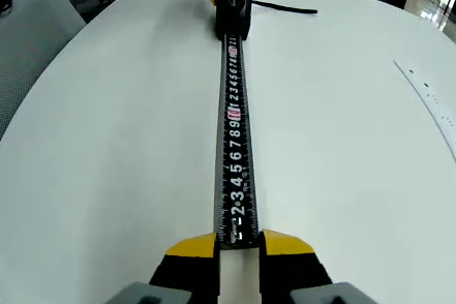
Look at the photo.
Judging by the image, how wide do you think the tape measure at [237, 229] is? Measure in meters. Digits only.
0.023
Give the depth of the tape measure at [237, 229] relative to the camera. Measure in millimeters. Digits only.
115
